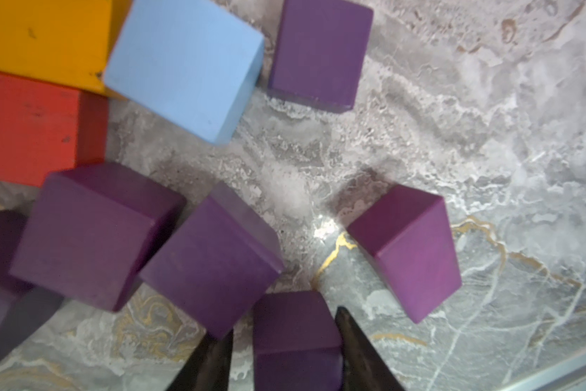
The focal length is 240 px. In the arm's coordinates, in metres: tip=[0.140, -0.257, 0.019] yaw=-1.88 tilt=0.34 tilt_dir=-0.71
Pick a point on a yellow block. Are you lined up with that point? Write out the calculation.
Yellow block: pixel (31, 26)
Where the gripper would land: (284, 318)
Error right in the image ≈ -0.072 m
Error up in the image ≈ 0.095 m
Image right, in the arm's axes = (cos(yaw), sin(yaw)) = (cos(-1.88), sin(-1.88)) = (-0.304, -0.953)
Image up, in the arm's axes = (-sin(yaw), cos(yaw)) = (0.953, -0.304)
Move = error right × image right + error up × image up = -0.072 × (-0.304, -0.953) + 0.095 × (0.953, -0.304) = (0.112, 0.040) m
Goal = tip + move = (0.140, -0.257) + (0.112, 0.040) = (0.252, -0.217) m
Length of the move = √(0.112² + 0.040²) = 0.119 m
Lined up (within 0.02 m)? 0.119 ≥ 0.02, so no
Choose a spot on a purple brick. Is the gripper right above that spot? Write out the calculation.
Purple brick: pixel (401, 231)
Where the gripper would land: (284, 318)
Error right in the image ≈ 0.036 m
Error up in the image ≈ 0.038 m
Image right, in the arm's axes = (cos(yaw), sin(yaw)) = (cos(-1.88), sin(-1.88)) = (-0.304, -0.953)
Image up, in the arm's axes = (-sin(yaw), cos(yaw)) = (0.953, -0.304)
Move = error right × image right + error up × image up = 0.036 × (-0.304, -0.953) + 0.038 × (0.953, -0.304) = (0.025, -0.046) m
Goal = tip + move = (0.140, -0.257) + (0.025, -0.046) = (0.165, -0.303) m
Length of the move = √(0.025² + (-0.046)²) = 0.052 m
Lined up (within 0.02 m)? 0.052 ≥ 0.02, so no
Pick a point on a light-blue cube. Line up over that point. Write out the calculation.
Light-blue cube: pixel (187, 57)
Where the gripper would land: (284, 318)
Error right in the image ≈ -0.027 m
Error up in the image ≈ 0.085 m
Image right, in the arm's axes = (cos(yaw), sin(yaw)) = (cos(-1.88), sin(-1.88)) = (-0.304, -0.953)
Image up, in the arm's axes = (-sin(yaw), cos(yaw)) = (0.953, -0.304)
Move = error right × image right + error up × image up = -0.027 × (-0.304, -0.953) + 0.085 × (0.953, -0.304) = (0.089, 0.000) m
Goal = tip + move = (0.140, -0.257) + (0.089, 0.000) = (0.229, -0.257) m
Length of the move = √(0.089² + 0.000²) = 0.089 m
Lined up before the move (within 0.02 m)? 0.089 ≥ 0.02, so no
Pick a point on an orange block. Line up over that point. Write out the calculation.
Orange block: pixel (27, 128)
Where the gripper would land: (284, 318)
Error right in the image ≈ -0.077 m
Error up in the image ≈ 0.069 m
Image right, in the arm's axes = (cos(yaw), sin(yaw)) = (cos(-1.88), sin(-1.88)) = (-0.304, -0.953)
Image up, in the arm's axes = (-sin(yaw), cos(yaw)) = (0.953, -0.304)
Move = error right × image right + error up × image up = -0.077 × (-0.304, -0.953) + 0.069 × (0.953, -0.304) = (0.089, 0.052) m
Goal = tip + move = (0.140, -0.257) + (0.089, 0.052) = (0.229, -0.205) m
Length of the move = √(0.089² + 0.052²) = 0.103 m
Lined up before the move (within 0.02 m)? 0.103 ≥ 0.02, so no
